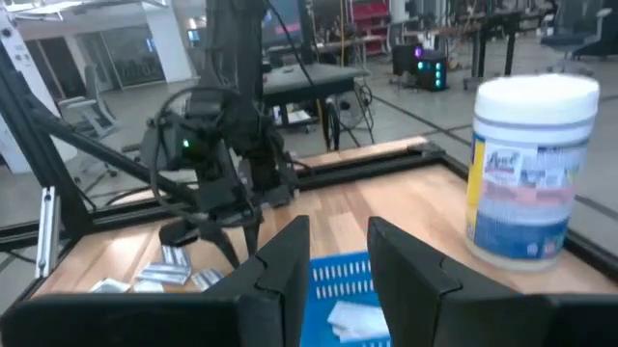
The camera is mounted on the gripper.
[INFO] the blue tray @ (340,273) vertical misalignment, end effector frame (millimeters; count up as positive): -180
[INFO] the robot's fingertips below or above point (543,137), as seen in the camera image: below
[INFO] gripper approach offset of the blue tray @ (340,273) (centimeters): 20
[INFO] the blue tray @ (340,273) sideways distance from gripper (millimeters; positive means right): +26
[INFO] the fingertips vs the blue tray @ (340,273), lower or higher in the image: higher
